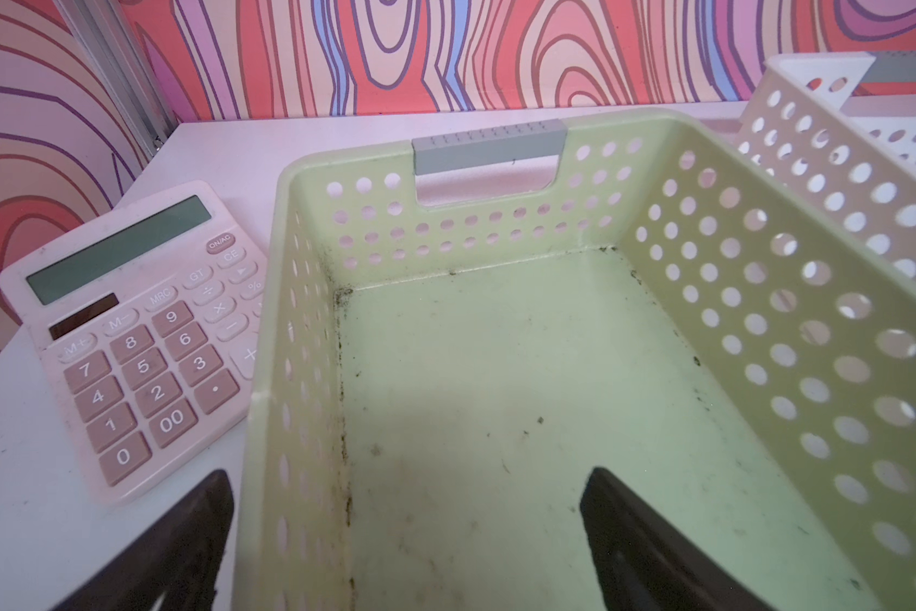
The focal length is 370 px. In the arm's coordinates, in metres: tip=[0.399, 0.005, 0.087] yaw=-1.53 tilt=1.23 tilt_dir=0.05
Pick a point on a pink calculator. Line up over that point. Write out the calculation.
Pink calculator: pixel (136, 337)
Going straight down, the gripper lands at: (409, 553)
Offset right in the picture ≈ -0.143 m
Offset up in the picture ≈ 0.087 m
Picture right, in the arm's axes = (cos(yaw), sin(yaw)) = (cos(-1.53), sin(-1.53)) = (0.041, -0.999)
Picture up, in the arm's axes = (-sin(yaw), cos(yaw)) = (0.999, 0.041)
Move = offset right × picture right + offset up × picture up = -0.143 × (0.041, -0.999) + 0.087 × (0.999, 0.041) = (0.081, 0.146) m
Goal = tip + move = (0.399, 0.005) + (0.081, 0.146) = (0.480, 0.151) m
Length of the move = √(0.081² + 0.146²) = 0.167 m
Lined up before the move (within 0.02 m)? 0.167 ≥ 0.02, so no
